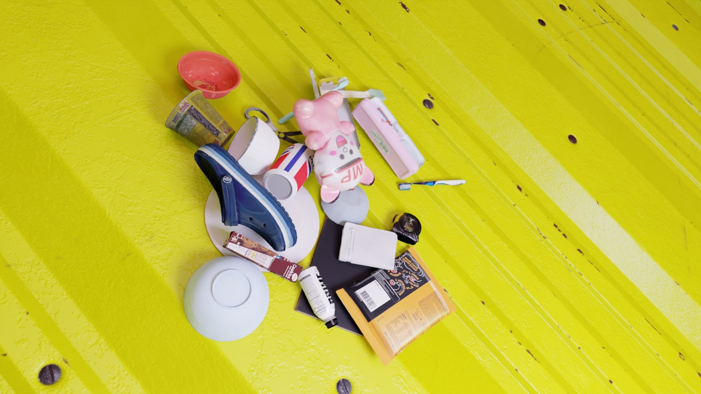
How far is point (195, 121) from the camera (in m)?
0.943
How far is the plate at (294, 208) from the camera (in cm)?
98.7
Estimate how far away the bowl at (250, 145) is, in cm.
99.2
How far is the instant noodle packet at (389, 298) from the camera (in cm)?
99.4
